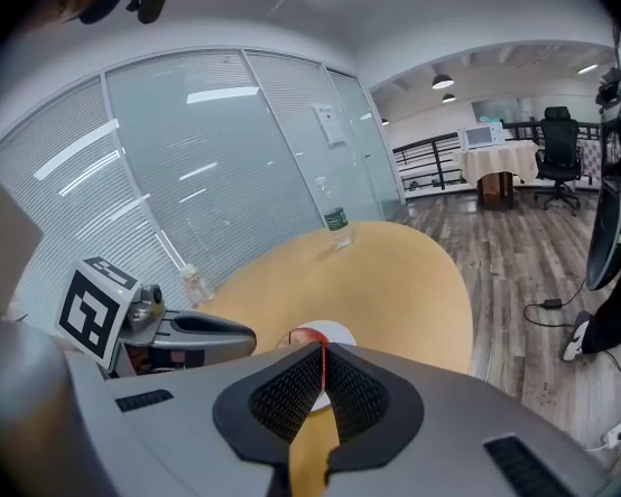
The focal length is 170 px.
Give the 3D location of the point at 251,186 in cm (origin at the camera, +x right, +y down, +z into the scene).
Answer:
(-39.7, -41.9, 108.9)

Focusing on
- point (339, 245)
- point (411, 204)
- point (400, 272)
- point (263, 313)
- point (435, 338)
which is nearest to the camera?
point (435, 338)

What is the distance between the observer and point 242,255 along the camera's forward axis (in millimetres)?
1056

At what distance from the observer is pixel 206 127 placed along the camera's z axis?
0.871 metres

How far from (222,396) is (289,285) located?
448 millimetres

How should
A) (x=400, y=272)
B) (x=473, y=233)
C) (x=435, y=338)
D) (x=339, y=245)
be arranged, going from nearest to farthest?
(x=435, y=338), (x=400, y=272), (x=339, y=245), (x=473, y=233)

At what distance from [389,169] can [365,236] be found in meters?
2.550

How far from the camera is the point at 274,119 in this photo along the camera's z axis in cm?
117.0

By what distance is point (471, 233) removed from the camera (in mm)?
1282

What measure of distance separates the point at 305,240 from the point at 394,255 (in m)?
0.492

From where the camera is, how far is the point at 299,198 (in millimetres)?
1342

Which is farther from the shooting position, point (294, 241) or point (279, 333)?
point (294, 241)

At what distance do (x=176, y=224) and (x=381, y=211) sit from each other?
2.272m

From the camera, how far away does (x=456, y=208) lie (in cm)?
179.6

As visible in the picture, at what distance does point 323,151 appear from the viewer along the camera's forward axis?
59.34 inches

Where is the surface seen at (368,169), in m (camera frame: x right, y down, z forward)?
(0.737, -1.041, 2.032)

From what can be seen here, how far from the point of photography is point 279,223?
1.231m

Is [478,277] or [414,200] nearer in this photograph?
[478,277]

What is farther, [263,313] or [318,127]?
[318,127]

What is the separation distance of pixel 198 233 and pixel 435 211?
2.695m

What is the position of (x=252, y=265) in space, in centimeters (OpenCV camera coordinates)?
(-29.6, 8.7, 84.5)

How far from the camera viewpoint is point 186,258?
0.844m

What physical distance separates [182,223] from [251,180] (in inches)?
20.18
